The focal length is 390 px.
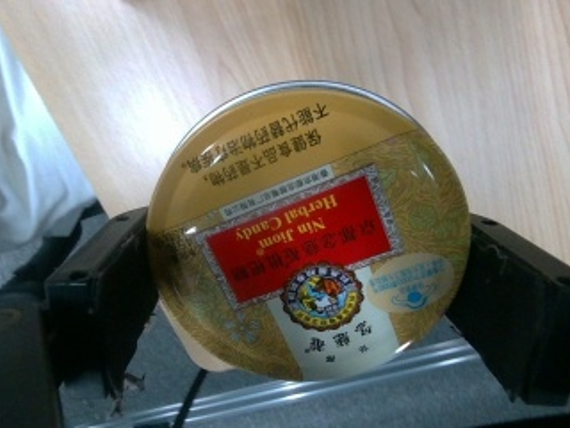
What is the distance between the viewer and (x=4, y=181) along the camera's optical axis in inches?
11.80

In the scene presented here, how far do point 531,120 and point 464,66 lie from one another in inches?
2.51

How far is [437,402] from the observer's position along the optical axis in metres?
1.211

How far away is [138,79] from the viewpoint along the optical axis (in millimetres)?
255

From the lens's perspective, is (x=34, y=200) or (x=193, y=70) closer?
(x=193, y=70)

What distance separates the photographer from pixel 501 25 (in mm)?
253

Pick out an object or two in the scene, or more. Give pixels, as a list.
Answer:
- round gold candy tin (309,229)

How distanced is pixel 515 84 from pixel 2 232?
0.437 metres

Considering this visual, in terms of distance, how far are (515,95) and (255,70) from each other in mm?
176

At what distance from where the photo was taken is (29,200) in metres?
0.323

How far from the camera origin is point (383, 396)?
119.6cm

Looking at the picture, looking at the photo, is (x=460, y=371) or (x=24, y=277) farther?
(x=460, y=371)

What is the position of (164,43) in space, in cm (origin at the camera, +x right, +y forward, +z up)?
(-7.9, 24.7, 11.1)

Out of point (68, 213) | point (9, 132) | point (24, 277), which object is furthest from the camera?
point (24, 277)

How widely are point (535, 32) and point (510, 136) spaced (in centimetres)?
6.6

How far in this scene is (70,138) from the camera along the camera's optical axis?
0.268 meters

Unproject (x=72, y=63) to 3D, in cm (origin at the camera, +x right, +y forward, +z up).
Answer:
(-14.2, 24.9, 10.1)

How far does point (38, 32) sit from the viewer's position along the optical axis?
0.241 metres
